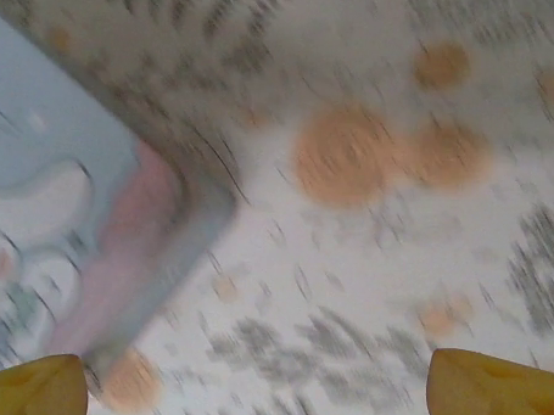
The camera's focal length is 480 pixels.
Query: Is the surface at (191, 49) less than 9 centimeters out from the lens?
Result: No
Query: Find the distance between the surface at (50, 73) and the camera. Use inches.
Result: 5.9 inches
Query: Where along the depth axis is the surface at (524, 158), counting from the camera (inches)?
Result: 7.8 inches
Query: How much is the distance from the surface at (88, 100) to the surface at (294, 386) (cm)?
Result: 14.3 centimeters
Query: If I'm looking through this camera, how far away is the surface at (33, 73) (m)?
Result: 0.150 meters
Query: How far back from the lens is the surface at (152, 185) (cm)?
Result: 14.2 centimeters
